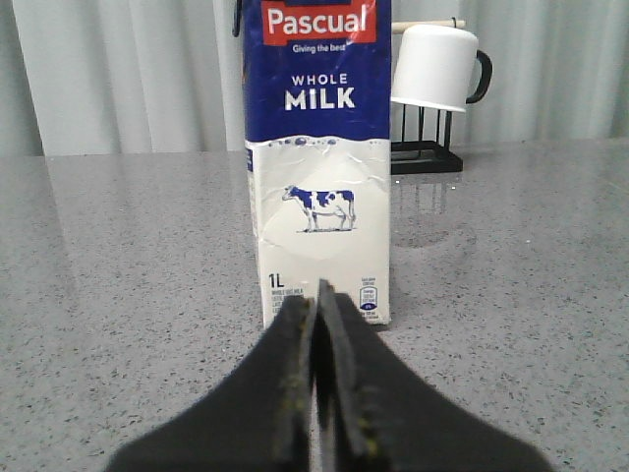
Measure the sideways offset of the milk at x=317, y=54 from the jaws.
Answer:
Right by 4 millimeters
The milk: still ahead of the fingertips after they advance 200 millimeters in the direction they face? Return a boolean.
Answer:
False
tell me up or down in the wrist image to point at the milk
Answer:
Up
